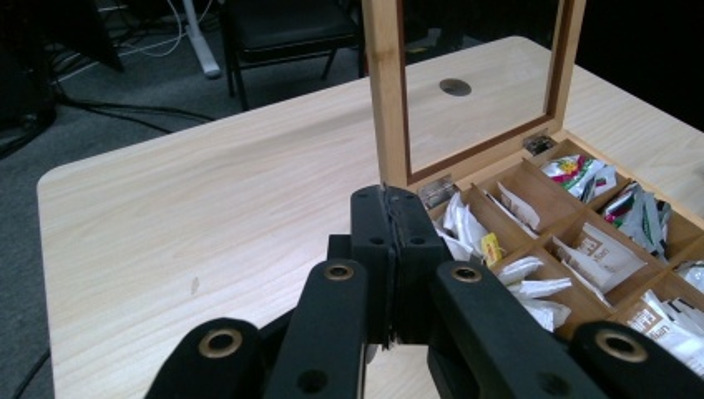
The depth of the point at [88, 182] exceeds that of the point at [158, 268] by 6.5 cm.
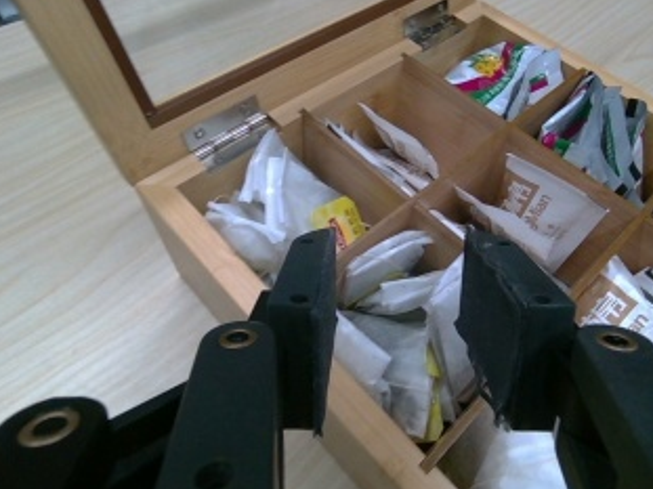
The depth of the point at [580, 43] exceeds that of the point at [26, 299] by 12.9 cm.
